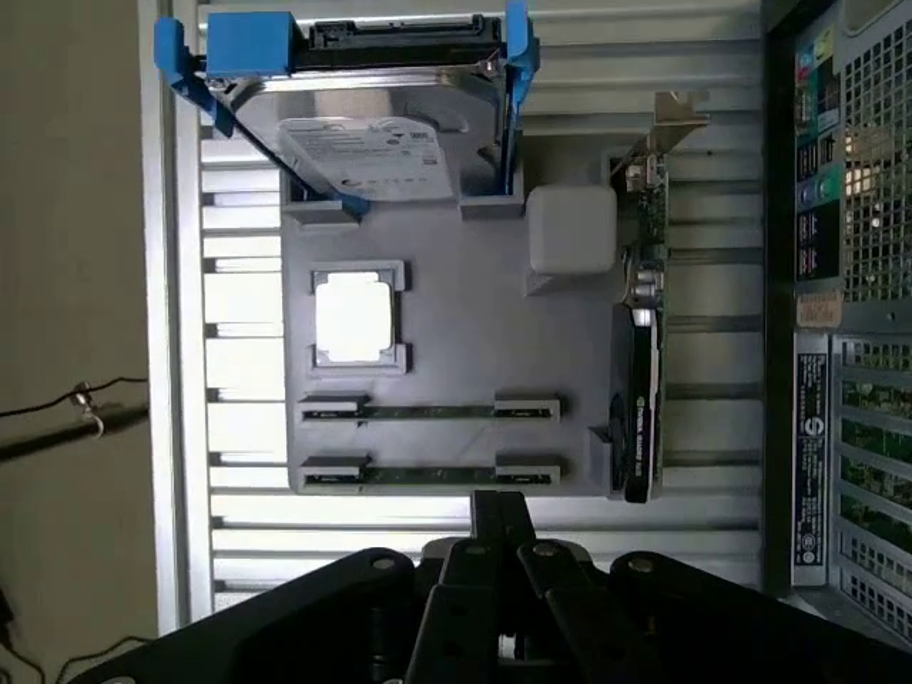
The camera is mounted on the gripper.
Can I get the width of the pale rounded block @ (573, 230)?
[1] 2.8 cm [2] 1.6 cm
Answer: [1] 2.8 cm
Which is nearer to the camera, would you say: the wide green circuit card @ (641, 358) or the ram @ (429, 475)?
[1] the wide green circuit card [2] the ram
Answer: [1] the wide green circuit card
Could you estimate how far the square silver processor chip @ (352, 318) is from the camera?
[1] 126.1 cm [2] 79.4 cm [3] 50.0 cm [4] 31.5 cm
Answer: [4] 31.5 cm
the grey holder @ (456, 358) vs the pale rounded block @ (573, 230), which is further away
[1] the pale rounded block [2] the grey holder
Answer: [2] the grey holder
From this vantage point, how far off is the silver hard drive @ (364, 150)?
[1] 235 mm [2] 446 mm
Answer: [1] 235 mm
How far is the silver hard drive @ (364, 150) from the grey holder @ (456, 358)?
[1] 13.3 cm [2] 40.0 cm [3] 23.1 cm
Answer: [1] 13.3 cm
